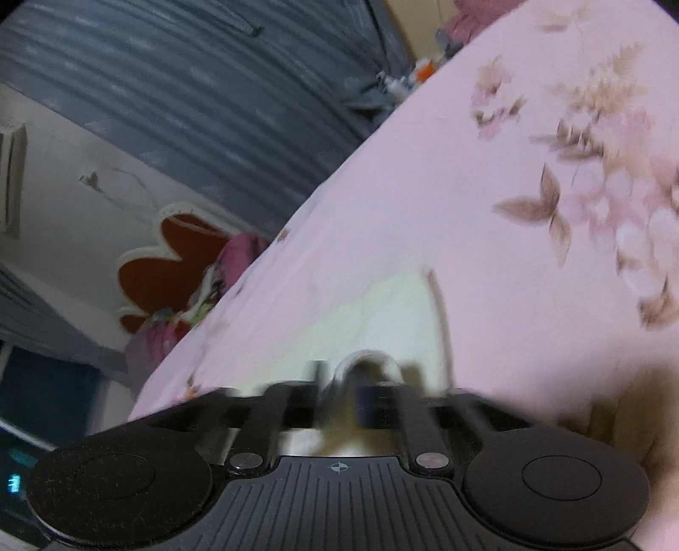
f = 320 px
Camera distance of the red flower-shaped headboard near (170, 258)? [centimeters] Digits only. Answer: 170
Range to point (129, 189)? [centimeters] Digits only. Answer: 138
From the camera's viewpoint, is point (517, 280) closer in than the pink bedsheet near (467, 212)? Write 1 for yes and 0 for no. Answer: 1
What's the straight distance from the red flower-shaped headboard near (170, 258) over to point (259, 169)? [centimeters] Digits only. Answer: 81
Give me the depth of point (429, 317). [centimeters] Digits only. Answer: 19
